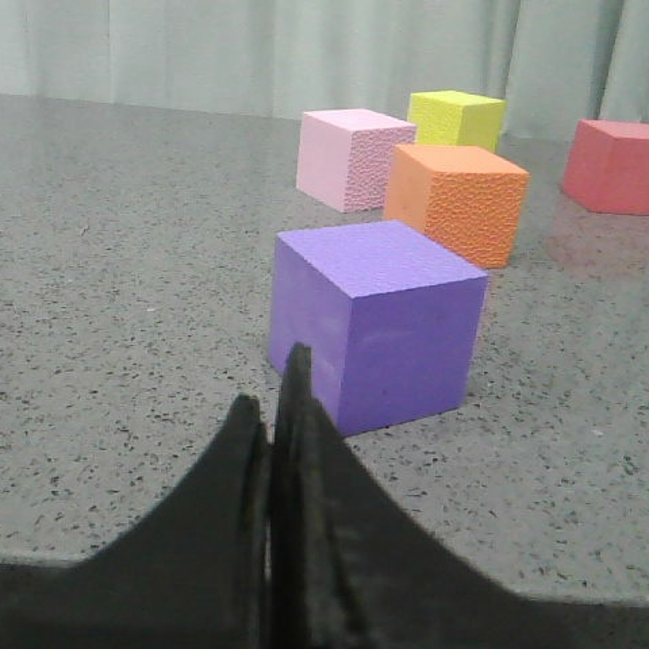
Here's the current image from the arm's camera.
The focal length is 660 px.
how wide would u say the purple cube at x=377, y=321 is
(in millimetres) 82
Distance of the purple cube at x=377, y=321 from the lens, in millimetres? 226
